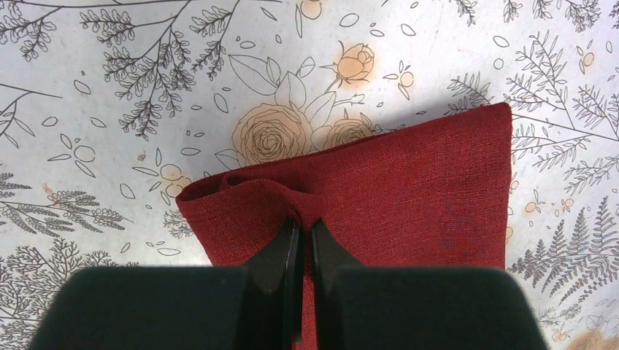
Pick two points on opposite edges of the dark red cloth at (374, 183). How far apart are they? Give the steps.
Real size ≈ 16.6 cm
Opposite edges: (194, 182), (508, 185)
Size in pixels = √((508 − 194)² + (185 − 182)²) = 314 px
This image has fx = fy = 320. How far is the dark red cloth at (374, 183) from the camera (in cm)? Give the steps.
Distance = focal length × real size ÷ size in pixels = 320 × 16.6 ÷ 314 = 16.9 cm
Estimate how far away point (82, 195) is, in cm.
14.6
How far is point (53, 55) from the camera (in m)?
0.124
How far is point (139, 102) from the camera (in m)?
0.137
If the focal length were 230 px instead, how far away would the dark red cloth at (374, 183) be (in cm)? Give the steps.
Distance = focal length × real size ÷ size in pixels = 230 × 16.6 ÷ 314 = 12.2 cm
